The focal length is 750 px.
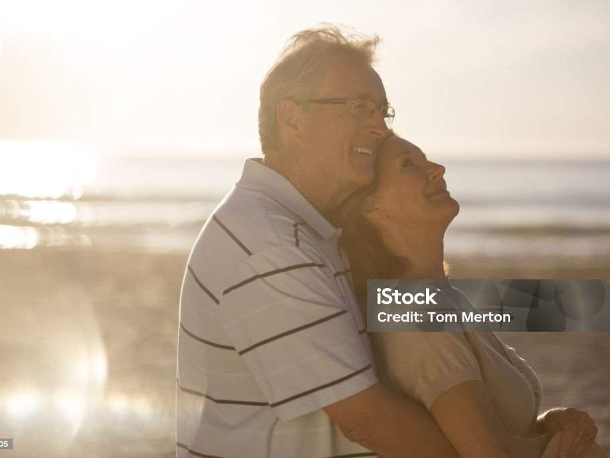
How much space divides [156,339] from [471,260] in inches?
334

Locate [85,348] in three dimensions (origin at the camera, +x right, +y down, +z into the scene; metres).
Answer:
(-2.48, 1.35, 8.51)

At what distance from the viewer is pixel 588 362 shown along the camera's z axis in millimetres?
8295

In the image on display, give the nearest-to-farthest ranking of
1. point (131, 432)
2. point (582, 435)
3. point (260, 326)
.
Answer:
point (260, 326) < point (582, 435) < point (131, 432)

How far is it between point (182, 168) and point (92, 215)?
32.3 m

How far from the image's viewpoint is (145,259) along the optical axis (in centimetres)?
1512

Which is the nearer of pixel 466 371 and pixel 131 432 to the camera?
pixel 466 371

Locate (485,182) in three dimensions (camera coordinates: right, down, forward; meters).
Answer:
(9.92, -2.53, 41.47)

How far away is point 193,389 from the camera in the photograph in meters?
2.28

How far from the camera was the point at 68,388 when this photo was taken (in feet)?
21.7

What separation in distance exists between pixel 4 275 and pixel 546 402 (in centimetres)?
977

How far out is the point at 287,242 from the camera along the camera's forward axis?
2.10 metres

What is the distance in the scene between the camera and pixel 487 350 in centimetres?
246

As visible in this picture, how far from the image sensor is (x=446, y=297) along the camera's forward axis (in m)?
2.52

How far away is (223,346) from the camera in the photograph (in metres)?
2.16

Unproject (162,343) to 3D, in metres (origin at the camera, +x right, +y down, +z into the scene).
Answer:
(-1.63, 1.31, 8.61)

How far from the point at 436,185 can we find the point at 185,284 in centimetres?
96

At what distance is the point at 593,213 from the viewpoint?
82.9 feet

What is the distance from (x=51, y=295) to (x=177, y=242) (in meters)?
7.30

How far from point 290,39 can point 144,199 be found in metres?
28.0

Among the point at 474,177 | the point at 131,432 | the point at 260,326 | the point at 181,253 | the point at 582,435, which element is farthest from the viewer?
the point at 474,177

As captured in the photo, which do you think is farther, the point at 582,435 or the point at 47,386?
the point at 47,386
